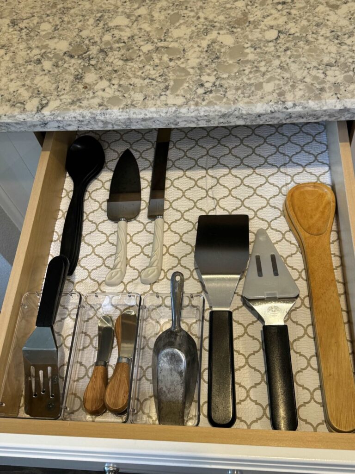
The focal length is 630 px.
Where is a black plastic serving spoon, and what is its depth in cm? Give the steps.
Position in the image: (81, 177)
Opposite edges: (67, 273), (88, 135)
Size in pixels = sqrt((88 - 67)^2 + (273 - 135)^2) = 140 px
True size ≈ 22.7 cm
Depth = focal length * true size / size in pixels = 630 * 22.7 / 140 = 102.2 cm
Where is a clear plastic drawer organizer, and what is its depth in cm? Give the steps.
Position in the image: (90, 351)
Opposite edges: (77, 420), (108, 293)
Size in pixels = sqrt((108 - 77)^2 + (420 - 293)^2) = 131 px
True size ≈ 18.2 cm
Depth = focal length * true size / size in pixels = 630 * 18.2 / 131 = 87.5 cm
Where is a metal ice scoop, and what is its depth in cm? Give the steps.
Position in the image: (174, 365)
Opposite edges: (172, 423), (177, 271)
Size in pixels = sqrt((177 - 172)^2 + (423 - 271)^2) = 152 px
True size ≈ 19.5 cm
Depth = focal length * true size / size in pixels = 630 * 19.5 / 152 = 80.8 cm
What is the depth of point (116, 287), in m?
0.924
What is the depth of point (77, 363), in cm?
87.2
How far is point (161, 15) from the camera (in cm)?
95.6
